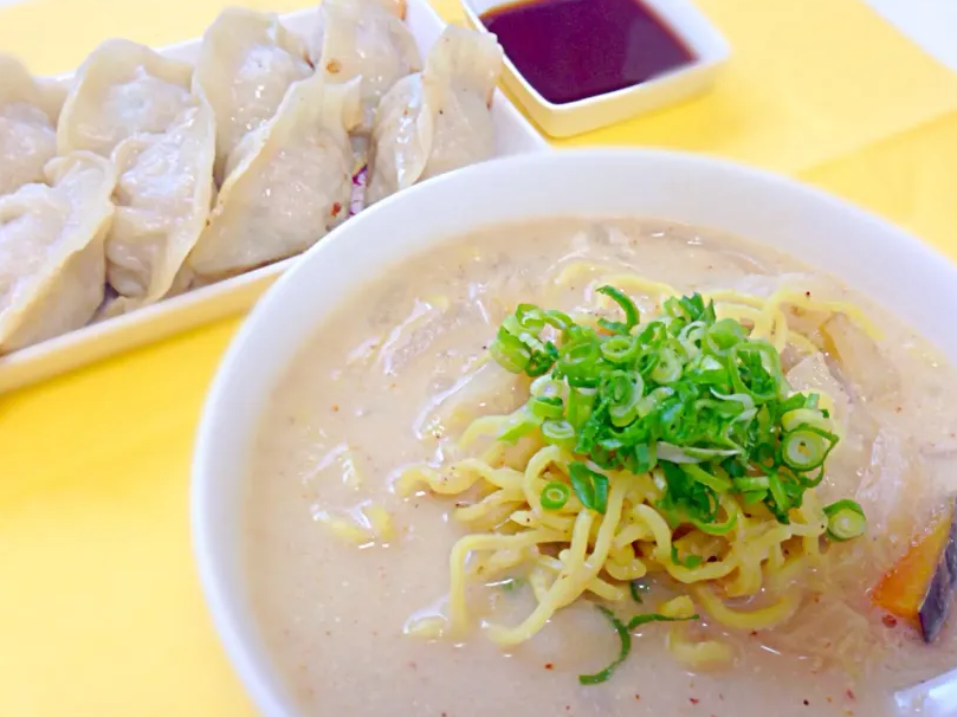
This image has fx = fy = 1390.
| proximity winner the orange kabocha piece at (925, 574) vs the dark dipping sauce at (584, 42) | the orange kabocha piece |
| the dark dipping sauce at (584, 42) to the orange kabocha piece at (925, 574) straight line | 24.3cm |
